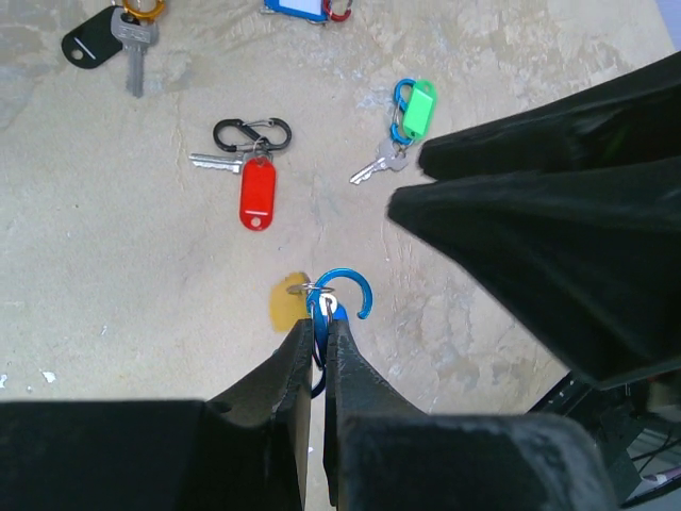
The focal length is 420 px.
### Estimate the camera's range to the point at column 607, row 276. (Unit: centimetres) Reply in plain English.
Around 9.7 cm.

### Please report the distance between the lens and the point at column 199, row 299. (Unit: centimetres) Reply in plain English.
That's 26.3 cm.

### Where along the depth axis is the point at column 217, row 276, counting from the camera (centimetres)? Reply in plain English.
26.8 cm from the camera.

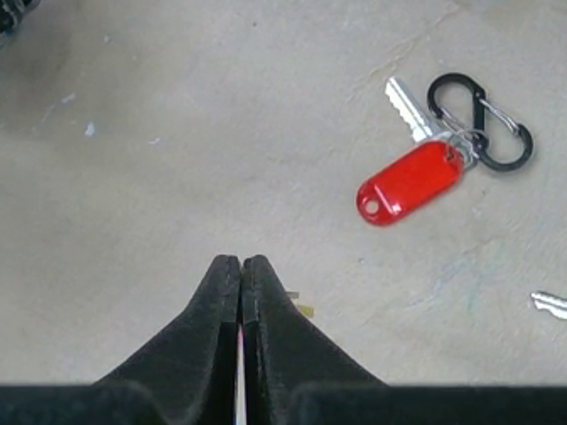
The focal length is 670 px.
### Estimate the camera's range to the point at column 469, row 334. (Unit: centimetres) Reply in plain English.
Around 28.3 cm.

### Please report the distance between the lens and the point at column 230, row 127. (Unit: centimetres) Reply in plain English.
That's 31.6 cm.

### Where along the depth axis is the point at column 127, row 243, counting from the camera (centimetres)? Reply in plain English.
32.5 cm from the camera.

